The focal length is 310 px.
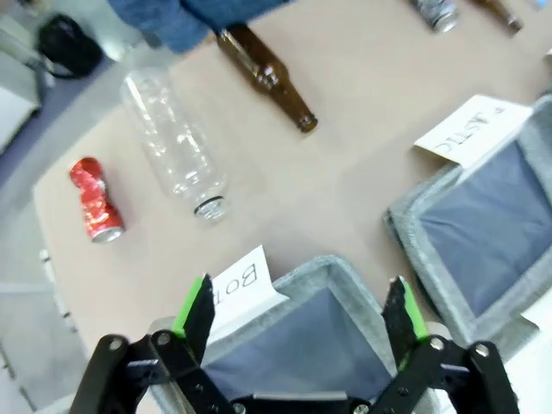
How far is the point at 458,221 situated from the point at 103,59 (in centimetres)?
205.7

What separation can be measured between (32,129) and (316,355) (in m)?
2.296

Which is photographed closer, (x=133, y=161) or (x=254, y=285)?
(x=254, y=285)

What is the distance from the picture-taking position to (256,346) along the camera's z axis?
378 millimetres

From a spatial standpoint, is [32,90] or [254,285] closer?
[254,285]

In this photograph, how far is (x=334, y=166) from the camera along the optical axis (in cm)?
39.4

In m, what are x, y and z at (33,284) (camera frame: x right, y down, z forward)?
(-1.509, 0.451, 1.487)

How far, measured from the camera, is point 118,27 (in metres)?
1.597

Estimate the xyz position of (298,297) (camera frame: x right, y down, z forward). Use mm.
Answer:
(28, 107, 377)

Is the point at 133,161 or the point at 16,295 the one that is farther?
the point at 16,295

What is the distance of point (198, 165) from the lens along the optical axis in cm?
41.9

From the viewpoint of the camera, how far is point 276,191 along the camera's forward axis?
402 millimetres

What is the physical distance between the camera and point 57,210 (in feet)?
1.506

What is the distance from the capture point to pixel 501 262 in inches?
13.36

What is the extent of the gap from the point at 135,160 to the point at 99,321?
26.2 cm

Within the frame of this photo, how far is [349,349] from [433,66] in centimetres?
41.3

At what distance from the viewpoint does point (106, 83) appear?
61.31 inches
